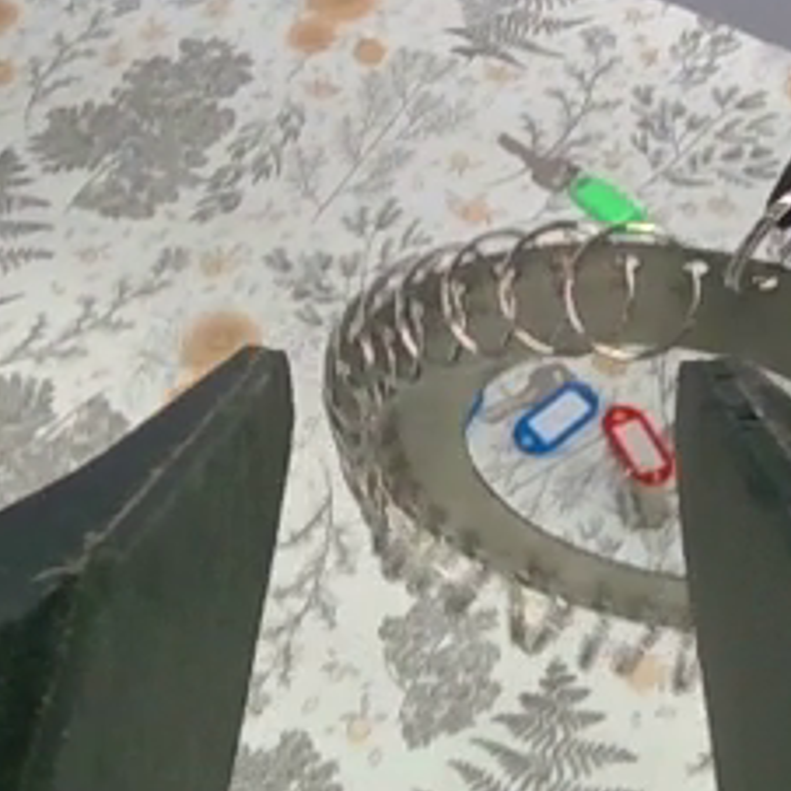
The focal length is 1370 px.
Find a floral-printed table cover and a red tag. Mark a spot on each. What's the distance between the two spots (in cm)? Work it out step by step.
Floral-printed table cover: pixel (124, 155), depth ~ 77.0 cm
Red tag: pixel (635, 446), depth ~ 65.6 cm
Gap in the image plane ~ 31.4 cm
Depth gap = 77.0 - 65.6 = 11.4 cm
Total distance = sqrt(gap in the image plane**2 + depth gap**2) = sqrt(31.4**2 + 11.4**2) = 33.4 cm
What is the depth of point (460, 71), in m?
0.83
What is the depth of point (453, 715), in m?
0.57
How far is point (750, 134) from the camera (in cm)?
81.4
